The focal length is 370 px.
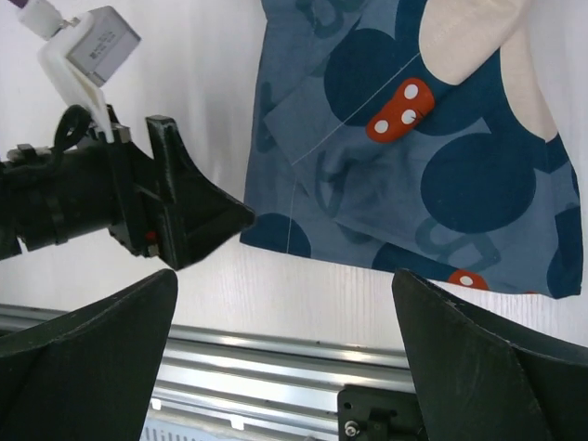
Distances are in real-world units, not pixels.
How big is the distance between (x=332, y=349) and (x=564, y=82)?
0.905ft

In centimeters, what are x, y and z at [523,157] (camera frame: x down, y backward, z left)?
(-4.3, -24.8, -15.8)

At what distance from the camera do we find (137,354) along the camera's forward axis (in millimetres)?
109

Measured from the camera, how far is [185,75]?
344 millimetres

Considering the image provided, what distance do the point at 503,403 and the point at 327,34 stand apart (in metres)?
0.288

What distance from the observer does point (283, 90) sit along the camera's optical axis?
314mm

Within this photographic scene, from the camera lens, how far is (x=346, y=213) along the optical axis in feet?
1.016

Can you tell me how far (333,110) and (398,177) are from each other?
7.6cm

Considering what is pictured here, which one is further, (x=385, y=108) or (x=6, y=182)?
(x=385, y=108)

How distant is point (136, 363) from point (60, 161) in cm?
15.3

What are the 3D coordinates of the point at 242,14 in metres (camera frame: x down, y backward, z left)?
(-0.181, -0.317, 0.045)

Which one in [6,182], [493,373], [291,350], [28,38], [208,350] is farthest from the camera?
[28,38]

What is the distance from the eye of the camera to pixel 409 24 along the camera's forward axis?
0.804 feet

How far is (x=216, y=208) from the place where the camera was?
0.835ft

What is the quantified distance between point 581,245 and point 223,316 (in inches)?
12.13

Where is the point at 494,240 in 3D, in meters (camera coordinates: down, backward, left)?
(0.015, -0.267, -0.148)

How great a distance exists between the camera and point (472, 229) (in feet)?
0.895

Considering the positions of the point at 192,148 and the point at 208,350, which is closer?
the point at 192,148

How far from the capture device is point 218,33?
32.7 centimetres

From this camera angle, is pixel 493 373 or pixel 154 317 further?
pixel 154 317

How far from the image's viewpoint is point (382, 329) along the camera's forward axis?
0.316 metres

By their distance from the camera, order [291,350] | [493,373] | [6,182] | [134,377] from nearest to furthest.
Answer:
[493,373], [134,377], [6,182], [291,350]

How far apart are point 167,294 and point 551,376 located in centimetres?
11.8
